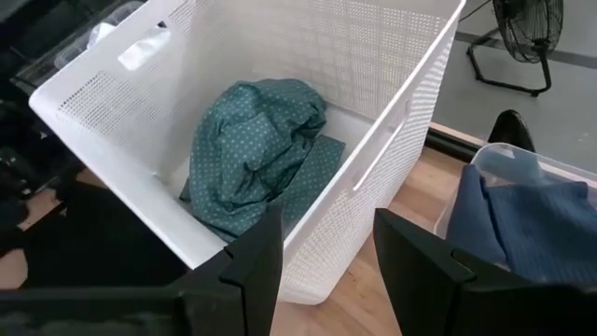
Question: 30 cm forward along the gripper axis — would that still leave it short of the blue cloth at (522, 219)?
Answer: no

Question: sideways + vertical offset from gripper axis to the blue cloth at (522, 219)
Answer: right: 20.2 cm, down: 9.6 cm

